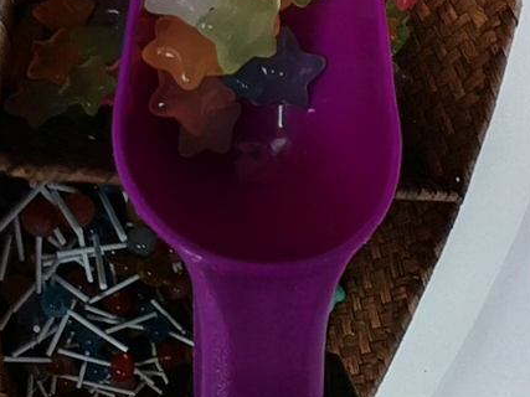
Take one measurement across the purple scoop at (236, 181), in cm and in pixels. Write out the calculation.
True span ≈ 4.9 cm
Edges: (129, 194), (399, 162)
Span in the image = √((399 - 129)² + (194 - 162)²) = 272 px
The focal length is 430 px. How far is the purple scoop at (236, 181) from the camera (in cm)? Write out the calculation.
Distance from the camera = focal length · true span / span in the image = 430 · 4.9 / 272 = 7.7 cm
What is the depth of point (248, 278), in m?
0.064
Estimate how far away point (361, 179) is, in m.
0.080
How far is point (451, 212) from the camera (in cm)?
18.3
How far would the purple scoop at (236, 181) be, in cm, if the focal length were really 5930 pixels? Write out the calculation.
Distance from the camera = focal length · true span / span in the image = 5930 · 4.9 / 272 = 106.8 cm
